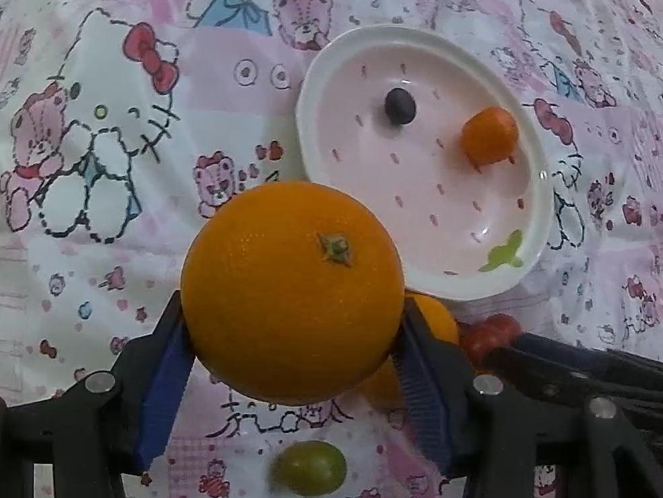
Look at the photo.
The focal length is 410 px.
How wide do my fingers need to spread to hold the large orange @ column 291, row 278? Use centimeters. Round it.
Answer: 6 cm
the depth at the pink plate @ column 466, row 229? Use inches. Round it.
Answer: 10 in
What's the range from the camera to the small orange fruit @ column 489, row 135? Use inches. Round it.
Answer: 10 in
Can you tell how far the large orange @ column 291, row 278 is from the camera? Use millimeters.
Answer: 88 mm
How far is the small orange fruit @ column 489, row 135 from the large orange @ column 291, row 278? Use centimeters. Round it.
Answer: 22 cm
